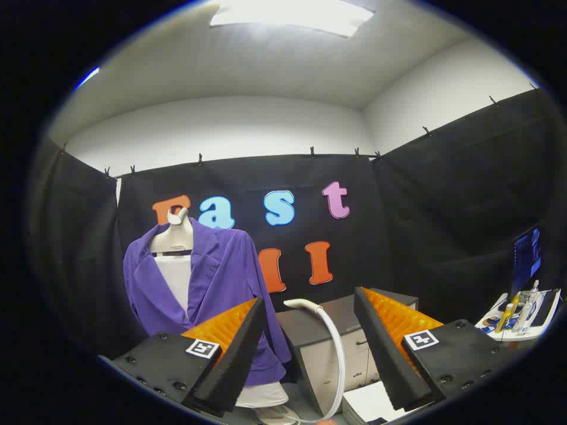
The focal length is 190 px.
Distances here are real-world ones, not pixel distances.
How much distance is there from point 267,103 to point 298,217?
216.5 centimetres

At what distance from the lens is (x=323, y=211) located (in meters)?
1.361

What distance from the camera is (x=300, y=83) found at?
2.198 metres

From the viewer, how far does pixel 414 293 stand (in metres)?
1.114

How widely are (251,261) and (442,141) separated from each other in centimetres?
146.4

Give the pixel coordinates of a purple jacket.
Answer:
[215,277]

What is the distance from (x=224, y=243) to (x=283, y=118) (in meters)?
2.363

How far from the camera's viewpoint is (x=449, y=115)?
4.149 ft

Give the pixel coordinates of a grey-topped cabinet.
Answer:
[318, 361]

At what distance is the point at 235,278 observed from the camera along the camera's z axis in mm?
503

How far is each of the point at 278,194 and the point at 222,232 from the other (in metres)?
0.818

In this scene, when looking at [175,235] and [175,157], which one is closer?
[175,235]

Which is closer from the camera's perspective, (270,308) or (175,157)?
(270,308)

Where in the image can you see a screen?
(527,257)

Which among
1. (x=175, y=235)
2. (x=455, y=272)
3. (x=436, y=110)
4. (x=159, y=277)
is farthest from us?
(x=436, y=110)

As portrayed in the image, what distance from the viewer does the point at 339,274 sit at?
4.069 feet

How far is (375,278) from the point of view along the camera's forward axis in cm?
125.5

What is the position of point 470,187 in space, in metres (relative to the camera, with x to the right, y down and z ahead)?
(1.153, -0.205, 0.774)

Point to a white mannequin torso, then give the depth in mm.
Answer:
[173, 239], 523 mm

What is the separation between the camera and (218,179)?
1310 millimetres

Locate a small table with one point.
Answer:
(532, 332)

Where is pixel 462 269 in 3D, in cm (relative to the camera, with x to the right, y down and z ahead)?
(116.2, 42.5, 80.3)
